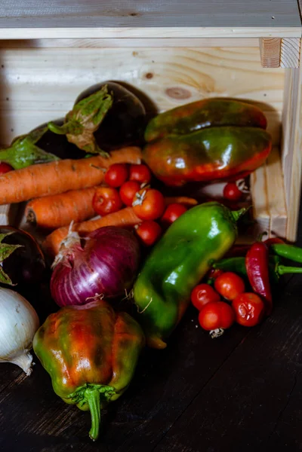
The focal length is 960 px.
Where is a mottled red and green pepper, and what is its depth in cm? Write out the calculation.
Pixel: (89, 355)
Opposite edges: (86, 305), (95, 438)
Apparent span = √((95 - 86)² + (438 - 305)²) = 133 px
True span ≈ 10.2 cm
Depth = focal length × true span / apparent span = 960 × 10.2 / 133 = 73.6 cm
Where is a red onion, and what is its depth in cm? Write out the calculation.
Pixel: (95, 266)
Opposite edges: (50, 291), (137, 242)
Apparent span = √((137 - 50)² + (291 - 242)²) = 100 px
True span ≈ 8.5 cm
Depth = focal length × true span / apparent span = 960 × 8.5 / 100 = 81.6 cm
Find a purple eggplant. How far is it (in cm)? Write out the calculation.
Pixel: (104, 119)
Opposite edges: (51, 131), (144, 110)
Apparent span = √((144 - 51)² + (131 - 110)²) = 95 px
True span ≈ 9.3 cm
Depth = focal length × true span / apparent span = 960 × 9.3 / 95 = 94.0 cm
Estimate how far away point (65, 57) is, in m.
0.97
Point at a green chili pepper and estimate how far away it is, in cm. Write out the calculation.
Pixel: (180, 267)
Opposite edges: (144, 330), (220, 203)
Apparent span = √((220 - 144)² + (330 - 203)²) = 148 px
True span ≈ 12.8 cm
Depth = focal length × true span / apparent span = 960 × 12.8 / 148 = 83.0 cm
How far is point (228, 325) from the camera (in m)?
0.81
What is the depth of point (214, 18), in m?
0.78
